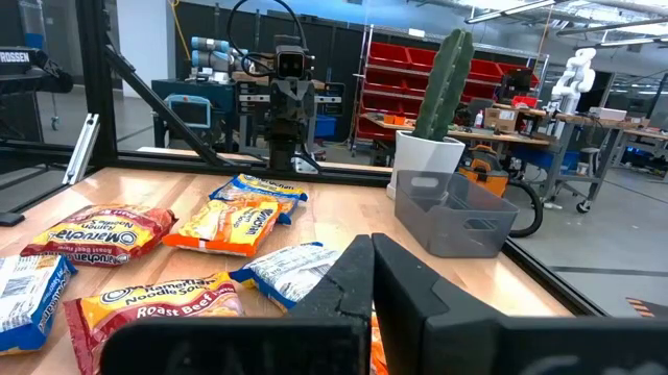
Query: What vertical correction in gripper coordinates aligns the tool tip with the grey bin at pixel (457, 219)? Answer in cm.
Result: The gripper's vertical error to the grey bin at pixel (457, 219), expressed in its own frame, is 15.1 cm down.
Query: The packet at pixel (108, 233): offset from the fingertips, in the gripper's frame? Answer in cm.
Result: Measured from the fingertips in the end effector's frame, the packet at pixel (108, 233) lies 27.3 cm left, 12.8 cm down and 24.7 cm forward.
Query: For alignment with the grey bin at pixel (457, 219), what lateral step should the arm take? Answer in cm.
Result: I need to move sideways to line up with the grey bin at pixel (457, 219), and the move is 16.1 cm right.
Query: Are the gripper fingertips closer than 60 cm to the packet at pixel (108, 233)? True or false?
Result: true
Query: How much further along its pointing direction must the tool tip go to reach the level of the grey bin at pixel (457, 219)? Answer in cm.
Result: The forward offset of the grey bin at pixel (457, 219) from the gripper's fingertips along the gripper's pointing direction is 33.5 cm.
